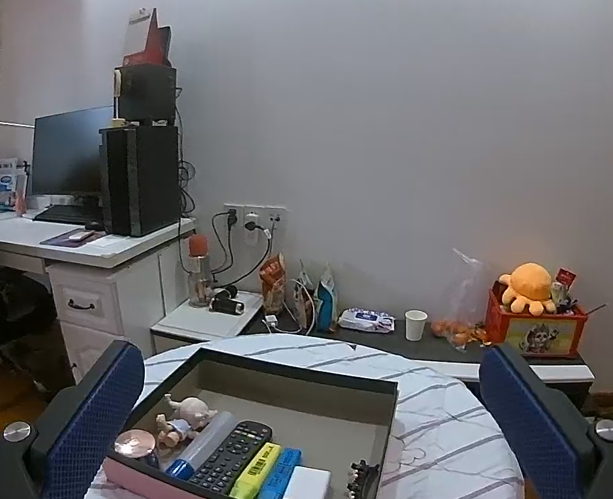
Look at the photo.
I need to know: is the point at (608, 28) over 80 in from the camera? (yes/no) no
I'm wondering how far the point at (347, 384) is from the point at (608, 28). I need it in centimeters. 155.2 cm
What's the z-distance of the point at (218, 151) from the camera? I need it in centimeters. 148.4 cm
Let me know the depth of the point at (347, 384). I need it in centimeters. 50.7 cm
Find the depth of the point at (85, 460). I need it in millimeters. 74 mm
